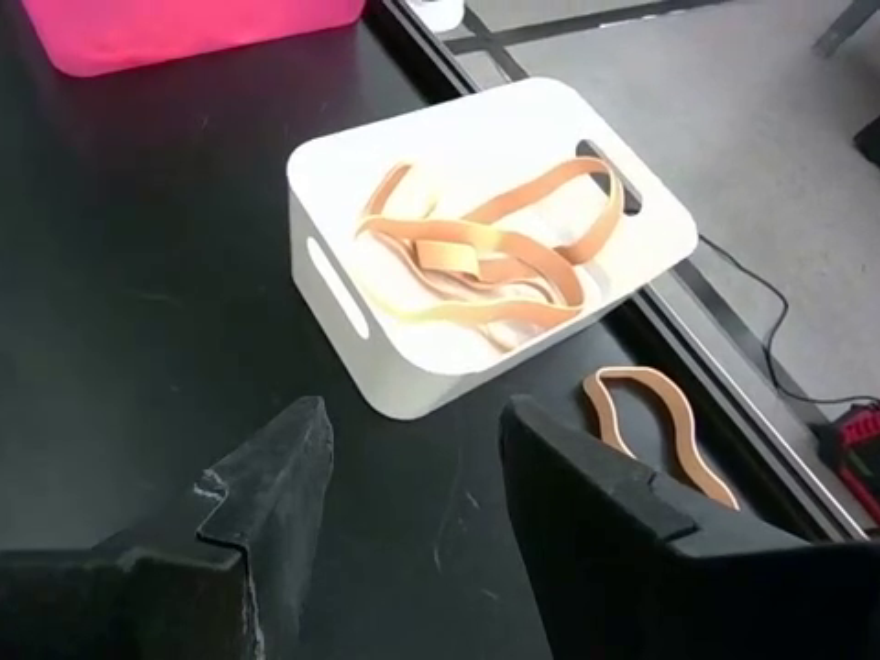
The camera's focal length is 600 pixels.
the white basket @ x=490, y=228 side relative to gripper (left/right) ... right
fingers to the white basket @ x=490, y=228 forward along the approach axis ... 257 mm
